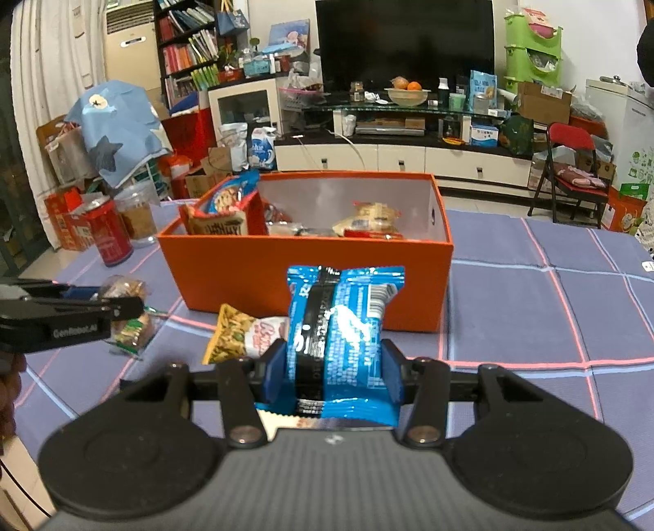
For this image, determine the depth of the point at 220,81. The camera is 152.8 cm from the point at 220,81.
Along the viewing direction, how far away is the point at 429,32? Approximately 121.0 cm.
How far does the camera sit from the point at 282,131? The camera is 159.5 cm from the point at 282,131.
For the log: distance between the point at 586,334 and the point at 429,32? Looks like 167.7 cm.
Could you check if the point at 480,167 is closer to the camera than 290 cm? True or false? true
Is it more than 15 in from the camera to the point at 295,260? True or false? false
